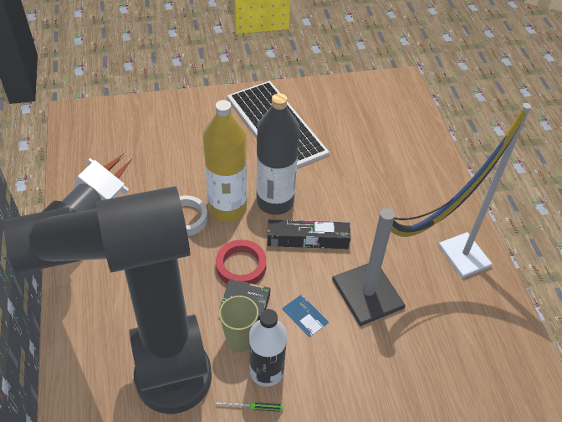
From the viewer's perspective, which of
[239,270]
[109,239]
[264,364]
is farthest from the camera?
[239,270]

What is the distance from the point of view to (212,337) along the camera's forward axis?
1352 millimetres

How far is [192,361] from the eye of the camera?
1.169 m

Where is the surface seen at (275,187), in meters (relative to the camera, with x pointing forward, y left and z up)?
(1.482, 0.012, 0.050)

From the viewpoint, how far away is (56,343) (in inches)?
52.47

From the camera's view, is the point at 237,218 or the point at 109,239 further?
the point at 237,218

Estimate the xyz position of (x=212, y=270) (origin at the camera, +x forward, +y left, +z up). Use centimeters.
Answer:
(145.2, 14.5, -12.7)

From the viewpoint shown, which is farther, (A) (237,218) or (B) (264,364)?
(A) (237,218)

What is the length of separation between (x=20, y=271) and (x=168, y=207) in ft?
1.531

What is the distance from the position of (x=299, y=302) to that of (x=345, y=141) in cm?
48.8

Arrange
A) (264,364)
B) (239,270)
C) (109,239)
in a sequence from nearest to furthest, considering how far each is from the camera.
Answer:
(109,239) → (264,364) → (239,270)

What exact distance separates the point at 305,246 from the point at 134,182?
0.438 m

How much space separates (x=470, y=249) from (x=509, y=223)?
1169mm

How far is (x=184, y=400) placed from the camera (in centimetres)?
123.1

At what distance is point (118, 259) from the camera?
973 millimetres

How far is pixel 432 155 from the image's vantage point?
1691 millimetres

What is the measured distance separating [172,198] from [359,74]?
1.028 meters

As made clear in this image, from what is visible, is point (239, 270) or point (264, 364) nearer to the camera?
point (264, 364)

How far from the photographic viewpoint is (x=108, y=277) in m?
1.433

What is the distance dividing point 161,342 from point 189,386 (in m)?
0.159

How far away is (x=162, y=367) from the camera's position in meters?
1.158

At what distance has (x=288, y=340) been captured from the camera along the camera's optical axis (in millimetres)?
1354

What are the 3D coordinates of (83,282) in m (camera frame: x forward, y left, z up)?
(1.423, 0.412, -0.149)
